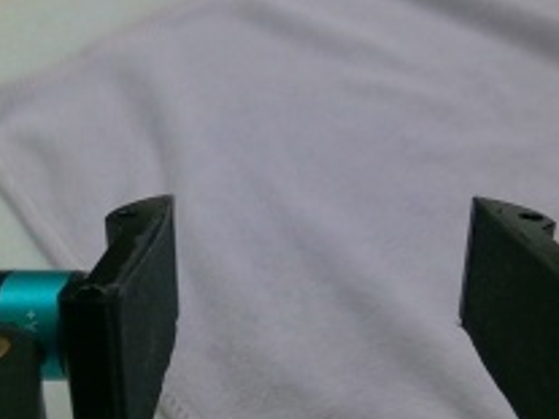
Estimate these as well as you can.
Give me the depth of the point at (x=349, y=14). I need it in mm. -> Maybe 290 mm.
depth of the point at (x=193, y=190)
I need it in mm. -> The depth is 220 mm.
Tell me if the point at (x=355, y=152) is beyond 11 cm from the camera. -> Yes.
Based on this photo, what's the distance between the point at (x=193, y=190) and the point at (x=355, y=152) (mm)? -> The distance is about 66 mm.
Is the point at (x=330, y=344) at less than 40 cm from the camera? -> Yes.
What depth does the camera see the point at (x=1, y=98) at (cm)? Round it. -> 24 cm.
